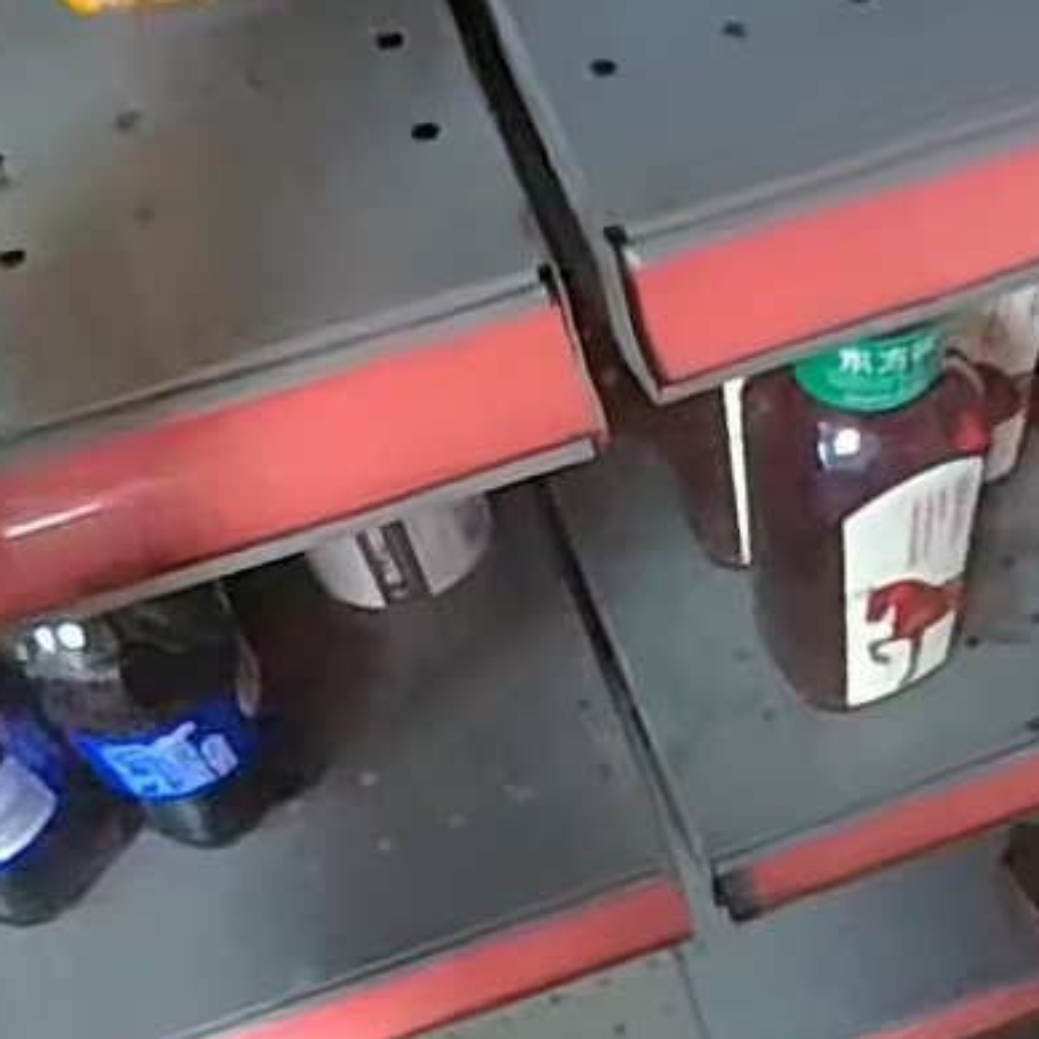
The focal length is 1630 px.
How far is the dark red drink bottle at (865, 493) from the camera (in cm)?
48.6
